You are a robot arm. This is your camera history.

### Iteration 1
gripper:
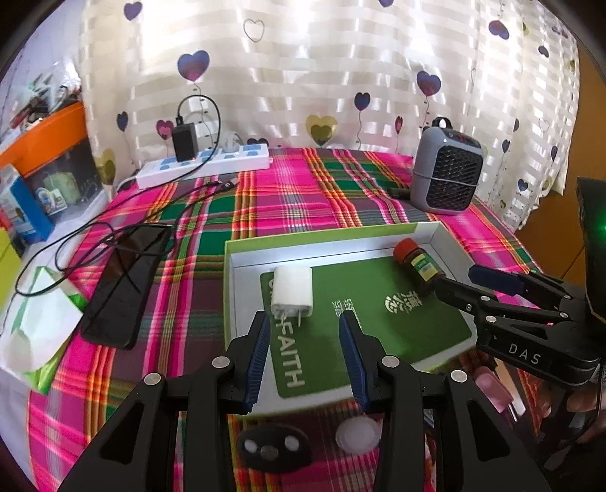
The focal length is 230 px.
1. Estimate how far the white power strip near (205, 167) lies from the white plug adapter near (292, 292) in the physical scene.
roughly 298 mm
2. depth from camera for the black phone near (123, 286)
roughly 185 mm

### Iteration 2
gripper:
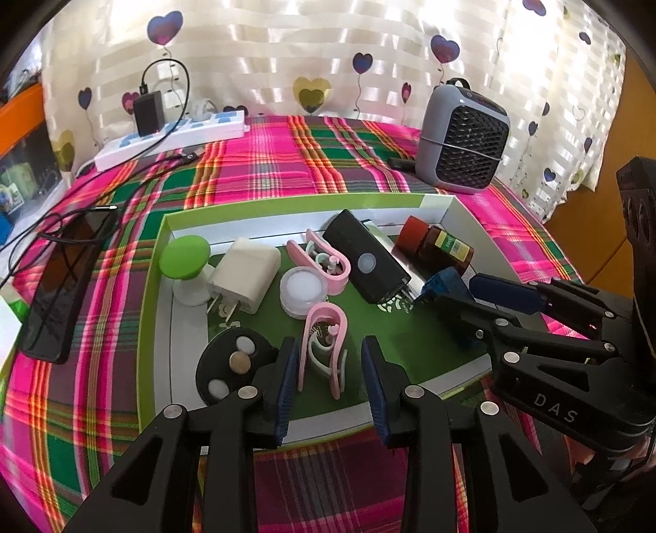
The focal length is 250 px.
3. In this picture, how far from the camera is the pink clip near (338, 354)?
roughly 118 mm
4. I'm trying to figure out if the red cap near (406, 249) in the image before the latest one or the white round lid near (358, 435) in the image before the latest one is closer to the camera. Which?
the white round lid
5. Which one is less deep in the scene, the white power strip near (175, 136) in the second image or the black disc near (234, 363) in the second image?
the black disc
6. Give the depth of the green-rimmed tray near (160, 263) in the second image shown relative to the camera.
roughly 122 mm
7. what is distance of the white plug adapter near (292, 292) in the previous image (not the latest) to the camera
roughly 181 mm
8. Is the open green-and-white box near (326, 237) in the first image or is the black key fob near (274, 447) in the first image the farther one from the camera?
the open green-and-white box
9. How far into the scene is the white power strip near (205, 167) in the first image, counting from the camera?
roughly 355 mm
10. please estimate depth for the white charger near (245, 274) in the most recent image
roughly 137 mm
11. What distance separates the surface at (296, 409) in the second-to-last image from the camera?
roughly 123 mm
